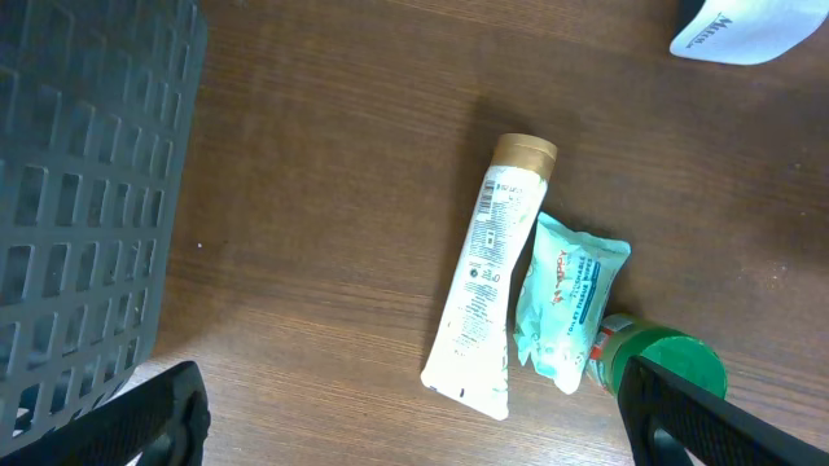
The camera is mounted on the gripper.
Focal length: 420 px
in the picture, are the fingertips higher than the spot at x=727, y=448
Yes.
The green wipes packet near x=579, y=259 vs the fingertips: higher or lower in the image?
Higher.
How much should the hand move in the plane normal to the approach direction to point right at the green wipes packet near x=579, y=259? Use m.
Right: 0.125 meters and down: 0.086 meters.
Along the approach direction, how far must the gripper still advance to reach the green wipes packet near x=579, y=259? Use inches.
8.2 inches.
